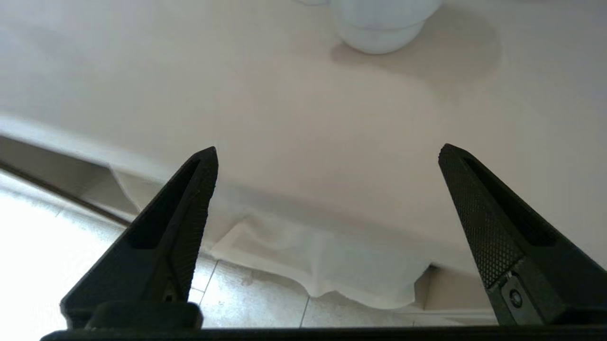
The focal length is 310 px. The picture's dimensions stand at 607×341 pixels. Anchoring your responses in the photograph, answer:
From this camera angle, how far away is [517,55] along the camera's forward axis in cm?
20.2

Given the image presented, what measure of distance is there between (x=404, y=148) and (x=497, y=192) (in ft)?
0.293

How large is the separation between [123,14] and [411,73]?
0.755 ft

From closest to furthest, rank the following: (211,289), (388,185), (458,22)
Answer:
(388,185) → (458,22) → (211,289)

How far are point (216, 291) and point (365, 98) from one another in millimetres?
977

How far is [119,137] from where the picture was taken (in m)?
0.196

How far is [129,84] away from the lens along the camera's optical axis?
0.214 meters

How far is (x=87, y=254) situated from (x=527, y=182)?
1307 mm

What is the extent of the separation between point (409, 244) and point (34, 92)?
0.269m

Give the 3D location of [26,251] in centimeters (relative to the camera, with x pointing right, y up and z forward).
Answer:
(-100.5, -28.9, 111.4)

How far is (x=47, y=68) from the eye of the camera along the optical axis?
0.227 metres

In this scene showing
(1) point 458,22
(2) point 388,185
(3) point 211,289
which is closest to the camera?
(2) point 388,185

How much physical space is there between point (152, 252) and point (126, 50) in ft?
0.714

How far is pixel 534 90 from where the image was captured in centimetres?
18.9

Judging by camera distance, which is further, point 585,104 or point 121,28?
point 121,28

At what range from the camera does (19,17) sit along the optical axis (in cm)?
25.5

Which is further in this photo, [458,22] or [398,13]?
[458,22]

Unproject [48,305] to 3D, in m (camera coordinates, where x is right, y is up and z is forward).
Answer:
(-0.866, -0.451, 1.040)

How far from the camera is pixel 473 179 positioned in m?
0.095

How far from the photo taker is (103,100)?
0.688ft

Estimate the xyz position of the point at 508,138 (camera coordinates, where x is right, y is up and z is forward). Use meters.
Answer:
(0.117, 0.019, 0.176)

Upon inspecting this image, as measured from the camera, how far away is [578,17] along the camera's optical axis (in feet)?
0.697

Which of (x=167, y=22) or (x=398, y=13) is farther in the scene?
(x=167, y=22)
